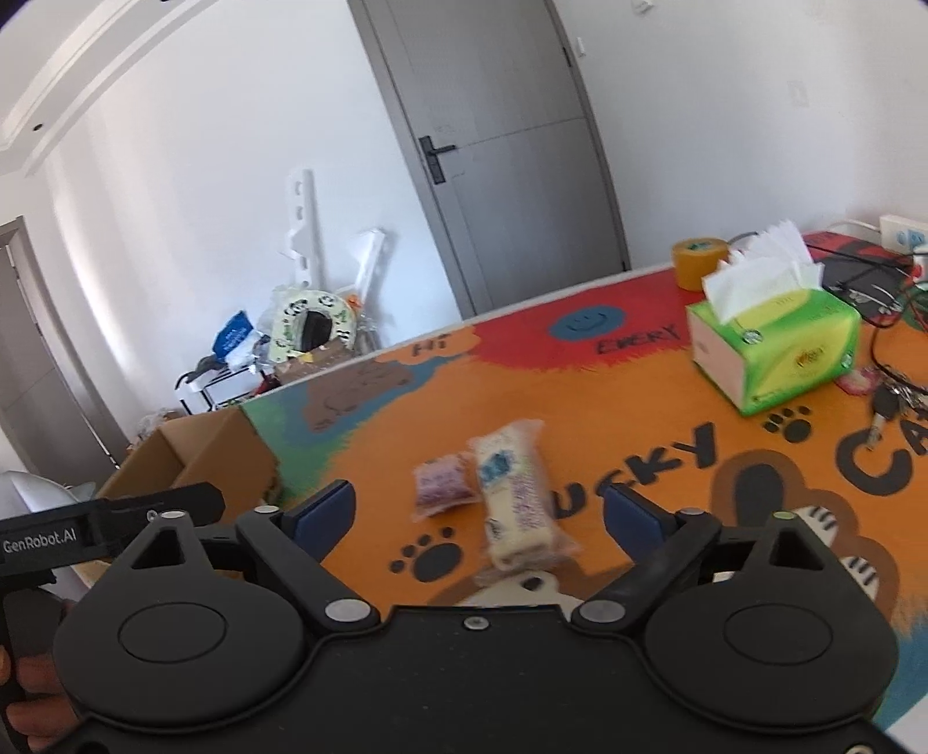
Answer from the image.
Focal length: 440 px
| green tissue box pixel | (778,348) |
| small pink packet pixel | (444,485) |
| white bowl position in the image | No white bowl visible |
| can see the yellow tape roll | Y |
